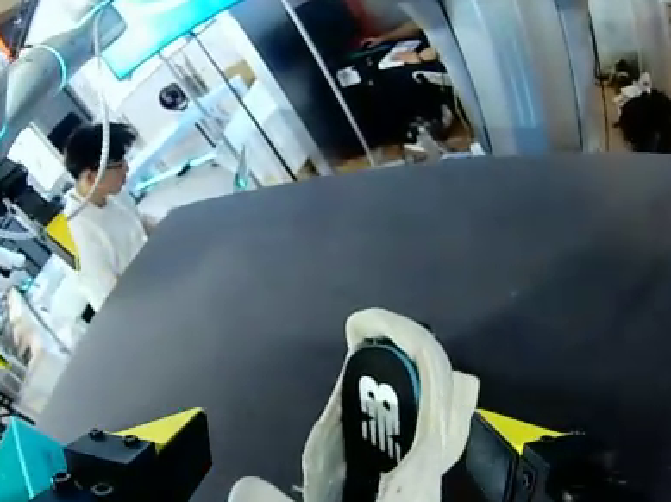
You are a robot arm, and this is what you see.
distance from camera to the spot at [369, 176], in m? 0.576
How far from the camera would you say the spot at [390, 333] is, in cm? 22.4
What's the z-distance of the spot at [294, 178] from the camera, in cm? 210.1
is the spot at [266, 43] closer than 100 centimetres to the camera No.
